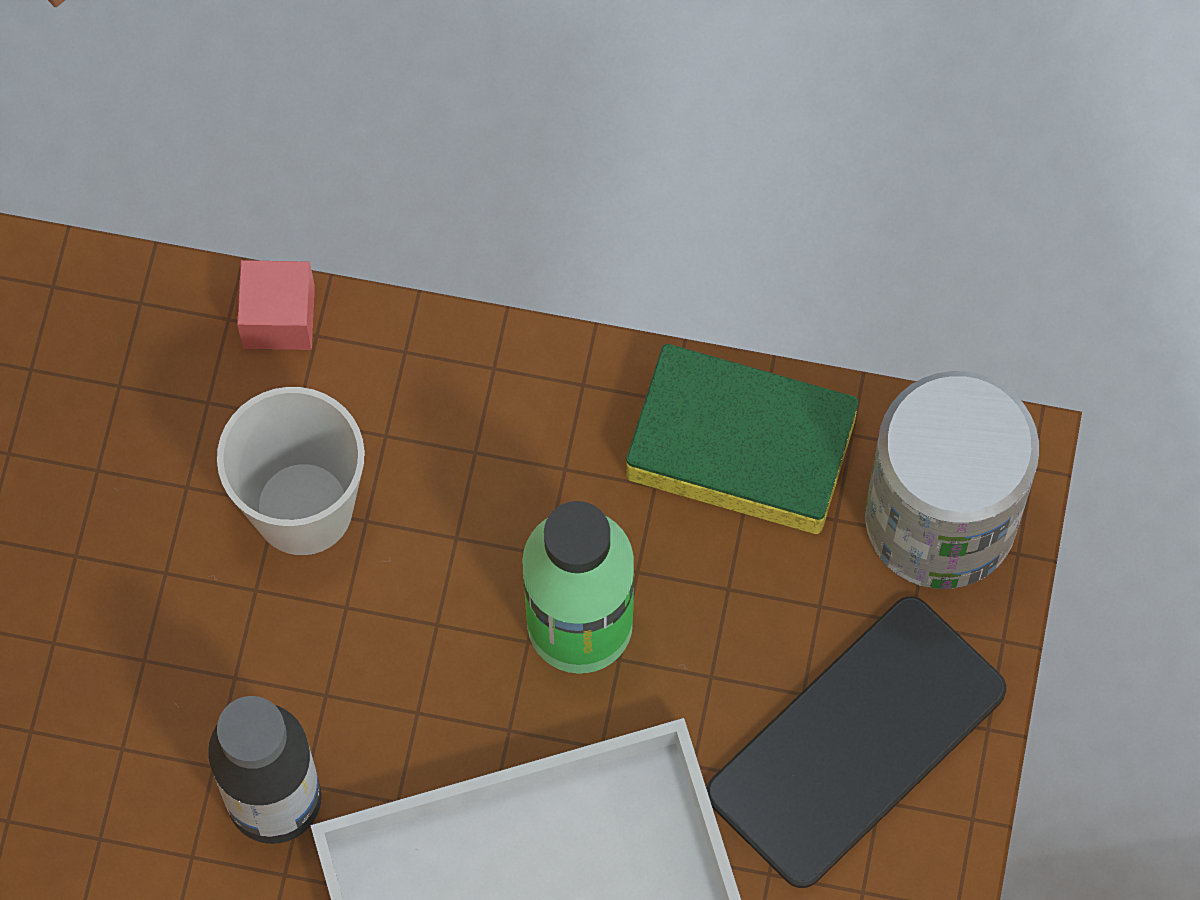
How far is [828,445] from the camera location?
1.873 meters

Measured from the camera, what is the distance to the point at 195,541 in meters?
1.888

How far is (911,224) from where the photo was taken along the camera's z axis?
2691 millimetres

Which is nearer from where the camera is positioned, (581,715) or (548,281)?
(581,715)

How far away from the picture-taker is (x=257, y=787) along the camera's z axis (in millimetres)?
1751

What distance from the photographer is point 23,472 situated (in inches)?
74.81

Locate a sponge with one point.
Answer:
(741,438)

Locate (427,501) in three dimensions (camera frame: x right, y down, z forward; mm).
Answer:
(-84, 25, 1894)

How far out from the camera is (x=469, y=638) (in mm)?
1871

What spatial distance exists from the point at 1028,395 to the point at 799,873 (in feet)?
2.887

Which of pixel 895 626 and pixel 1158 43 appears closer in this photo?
pixel 895 626

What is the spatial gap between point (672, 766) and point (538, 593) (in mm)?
127

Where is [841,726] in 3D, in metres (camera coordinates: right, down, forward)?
(0.115, 0.131, 1.847)

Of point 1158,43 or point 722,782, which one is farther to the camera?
point 1158,43

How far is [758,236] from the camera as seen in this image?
2.688m

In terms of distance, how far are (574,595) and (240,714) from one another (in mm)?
161

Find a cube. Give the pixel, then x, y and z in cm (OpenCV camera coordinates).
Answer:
[276,305], at (-15.7, -7.0, 189.2)

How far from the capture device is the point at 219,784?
1.767 meters

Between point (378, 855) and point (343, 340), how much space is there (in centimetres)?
26.2
